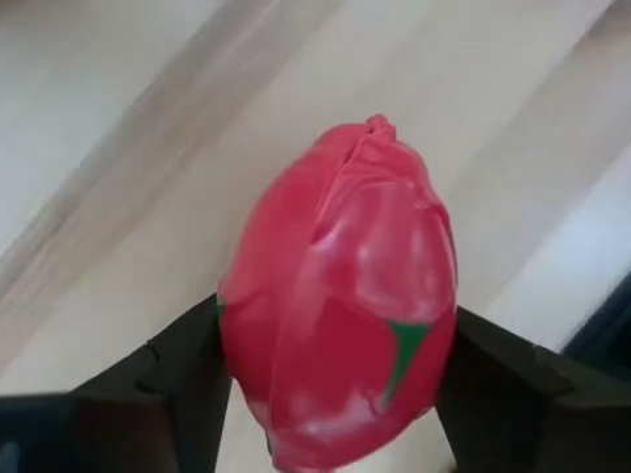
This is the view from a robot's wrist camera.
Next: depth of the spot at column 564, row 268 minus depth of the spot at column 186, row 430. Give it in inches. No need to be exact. Roughly 4 in.
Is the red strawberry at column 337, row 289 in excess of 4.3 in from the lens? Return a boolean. False
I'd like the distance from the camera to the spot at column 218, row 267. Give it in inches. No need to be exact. Roughly 5 in.
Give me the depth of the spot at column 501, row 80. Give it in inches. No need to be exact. Roughly 6 in.
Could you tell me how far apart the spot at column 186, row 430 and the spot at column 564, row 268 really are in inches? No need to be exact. Roughly 6 in.
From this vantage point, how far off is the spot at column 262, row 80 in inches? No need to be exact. Roughly 5 in.
